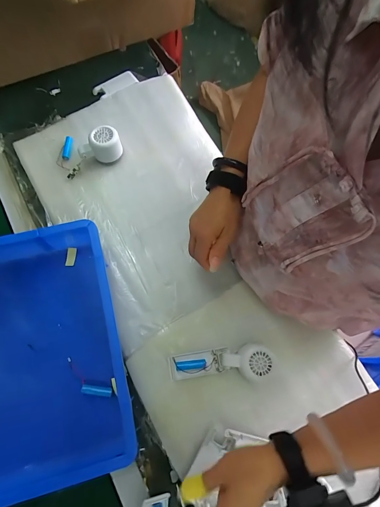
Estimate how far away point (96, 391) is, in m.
0.452
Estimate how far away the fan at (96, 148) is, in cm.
55.7
